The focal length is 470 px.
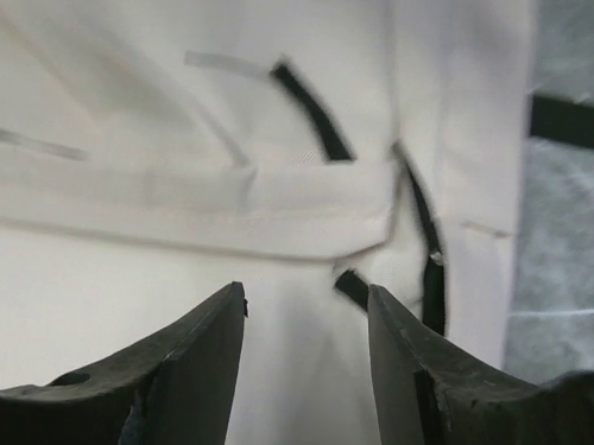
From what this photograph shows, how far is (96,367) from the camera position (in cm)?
8.4

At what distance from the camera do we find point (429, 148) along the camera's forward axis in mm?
202

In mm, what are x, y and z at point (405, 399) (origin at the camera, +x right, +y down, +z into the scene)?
(19, 31, 80)

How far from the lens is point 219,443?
0.380 ft

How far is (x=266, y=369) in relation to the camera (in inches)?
7.81

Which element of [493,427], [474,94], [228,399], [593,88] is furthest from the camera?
[593,88]

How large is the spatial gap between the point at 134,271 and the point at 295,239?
0.229 feet

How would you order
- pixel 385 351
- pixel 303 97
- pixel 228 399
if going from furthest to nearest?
pixel 303 97, pixel 228 399, pixel 385 351

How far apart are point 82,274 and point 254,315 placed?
0.075 metres

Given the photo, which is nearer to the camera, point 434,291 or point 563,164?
point 434,291

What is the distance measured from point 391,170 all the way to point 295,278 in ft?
0.195

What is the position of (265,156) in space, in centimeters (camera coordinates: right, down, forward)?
(-1.2, -2.6, 18.4)

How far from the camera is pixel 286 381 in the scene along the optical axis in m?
0.199

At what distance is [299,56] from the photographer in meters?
0.189

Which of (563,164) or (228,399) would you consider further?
(563,164)

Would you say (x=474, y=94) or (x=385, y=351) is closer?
(x=385, y=351)

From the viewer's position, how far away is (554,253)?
263 mm

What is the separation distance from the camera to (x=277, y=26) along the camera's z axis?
193mm

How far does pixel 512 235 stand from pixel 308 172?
0.103 m

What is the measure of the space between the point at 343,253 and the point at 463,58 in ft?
0.360

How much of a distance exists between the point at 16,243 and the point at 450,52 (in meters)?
0.209

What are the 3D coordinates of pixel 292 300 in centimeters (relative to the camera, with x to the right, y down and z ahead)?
(-0.2, 3.3, 19.6)

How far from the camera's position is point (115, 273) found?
20.0cm
